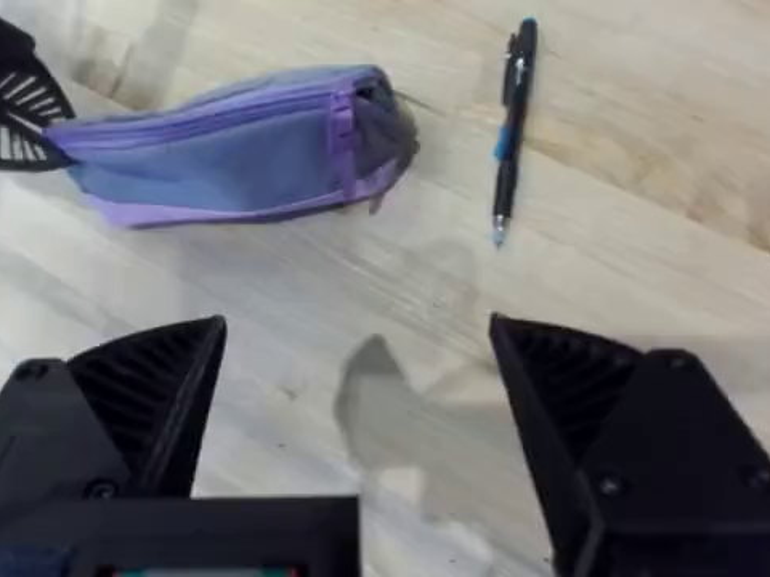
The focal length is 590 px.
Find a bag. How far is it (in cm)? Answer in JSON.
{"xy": [287, 145], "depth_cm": 32.5}
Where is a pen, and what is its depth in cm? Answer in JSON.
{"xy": [520, 69], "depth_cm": 36.7}
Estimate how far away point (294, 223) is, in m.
0.40
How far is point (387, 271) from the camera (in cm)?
38.2
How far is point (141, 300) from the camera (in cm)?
42.0
